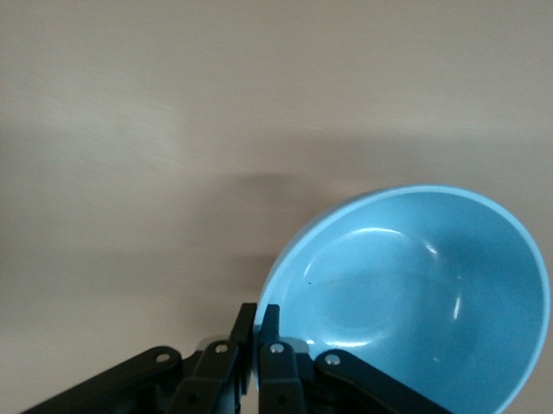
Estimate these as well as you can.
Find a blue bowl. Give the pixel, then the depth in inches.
[415, 294], 7.4in
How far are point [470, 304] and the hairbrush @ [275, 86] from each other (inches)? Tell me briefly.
The camera can't see the hairbrush from here.
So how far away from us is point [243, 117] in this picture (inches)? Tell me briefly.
The camera is separated from point [243, 117] by 8.5in.
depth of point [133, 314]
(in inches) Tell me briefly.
From where the picture was taken, point [133, 314] is about 9.3in away.
